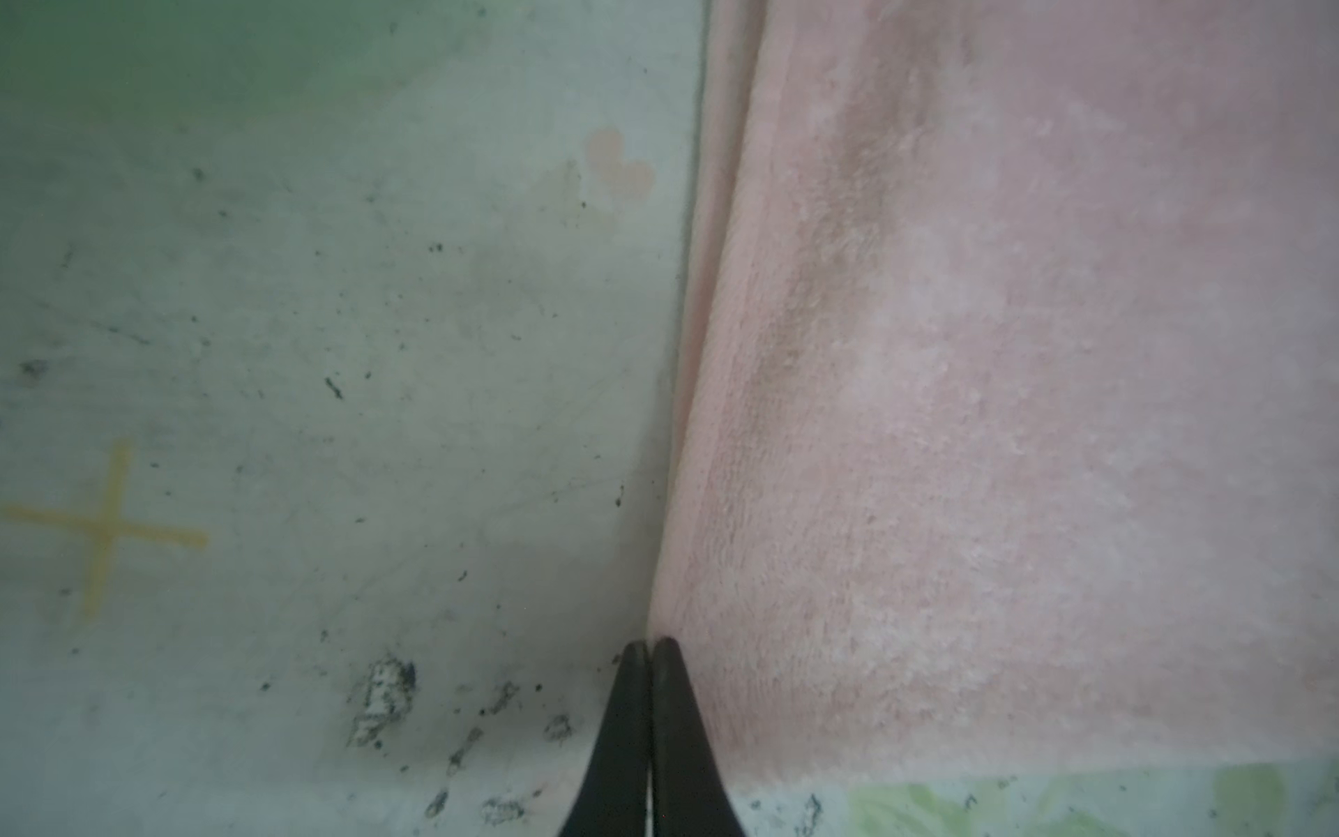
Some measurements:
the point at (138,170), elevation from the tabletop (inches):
0.0
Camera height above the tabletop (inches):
4.1
